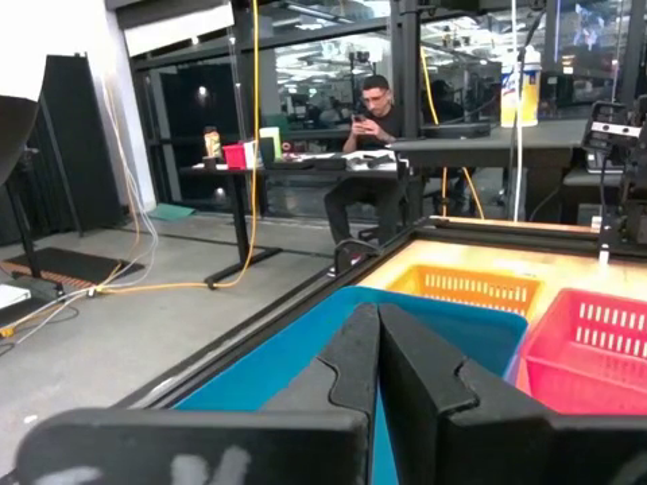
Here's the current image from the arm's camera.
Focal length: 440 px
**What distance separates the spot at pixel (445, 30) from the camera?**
327.7 cm from the camera.

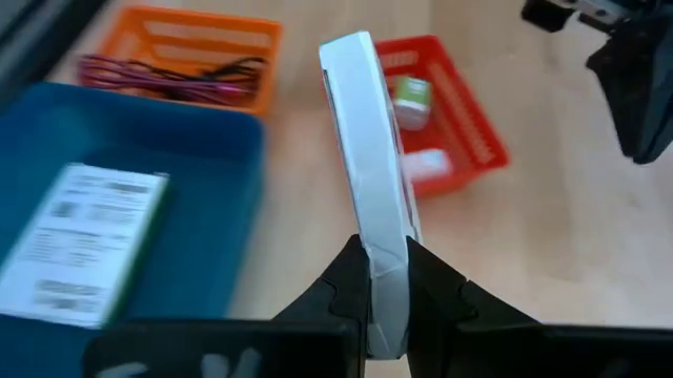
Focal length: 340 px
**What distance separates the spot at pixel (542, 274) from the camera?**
28.2 cm from the camera.

